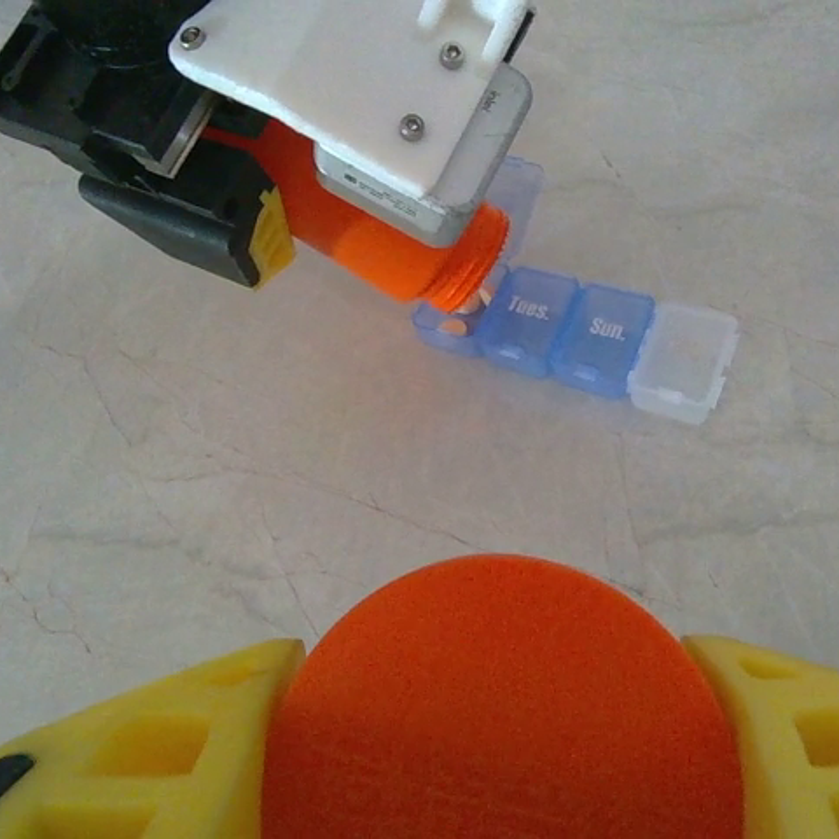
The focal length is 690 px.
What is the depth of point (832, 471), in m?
0.23
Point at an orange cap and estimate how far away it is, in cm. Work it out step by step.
Location: (497, 698)
Edges: (287, 697), (714, 697)
Size in pixels = 714 - 287 = 427 px
True size ~ 4.4 cm
Depth = focal length * true size / size in pixels = 690 * 4.4 / 427 = 7.1 cm
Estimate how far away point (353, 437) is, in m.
0.27
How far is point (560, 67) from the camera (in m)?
0.36
